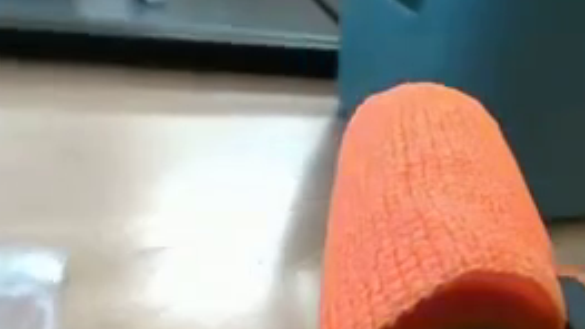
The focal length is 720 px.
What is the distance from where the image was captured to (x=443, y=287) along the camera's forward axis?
8.2 cm

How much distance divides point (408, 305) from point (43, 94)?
317mm

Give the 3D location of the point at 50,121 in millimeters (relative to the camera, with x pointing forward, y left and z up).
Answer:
(346, 103, 19)

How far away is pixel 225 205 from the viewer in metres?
0.31

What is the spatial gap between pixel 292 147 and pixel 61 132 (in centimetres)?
10.2

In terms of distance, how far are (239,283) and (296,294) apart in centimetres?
2.1

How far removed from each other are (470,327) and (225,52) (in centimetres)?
36.4

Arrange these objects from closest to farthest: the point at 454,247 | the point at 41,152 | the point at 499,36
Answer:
the point at 454,247 < the point at 499,36 < the point at 41,152

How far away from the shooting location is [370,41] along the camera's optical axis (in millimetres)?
361

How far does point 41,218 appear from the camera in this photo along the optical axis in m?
0.28

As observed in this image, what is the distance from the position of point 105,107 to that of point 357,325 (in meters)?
0.30

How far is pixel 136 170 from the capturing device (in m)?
0.32

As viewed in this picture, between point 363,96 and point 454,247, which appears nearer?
point 454,247

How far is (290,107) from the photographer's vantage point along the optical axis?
1.333ft

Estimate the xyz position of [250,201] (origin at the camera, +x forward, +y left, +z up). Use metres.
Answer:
(0.313, 0.016, -0.016)

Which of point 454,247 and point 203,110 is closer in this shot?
point 454,247

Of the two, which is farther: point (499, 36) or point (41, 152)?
point (41, 152)

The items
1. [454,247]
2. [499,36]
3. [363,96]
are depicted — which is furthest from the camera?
[363,96]

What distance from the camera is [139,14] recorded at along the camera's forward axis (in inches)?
123.28

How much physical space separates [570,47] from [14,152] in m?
0.23

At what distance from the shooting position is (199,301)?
0.25 metres

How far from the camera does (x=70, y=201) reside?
0.960 ft

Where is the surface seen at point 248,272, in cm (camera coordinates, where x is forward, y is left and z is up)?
(27.0, 1.5, -3.9)
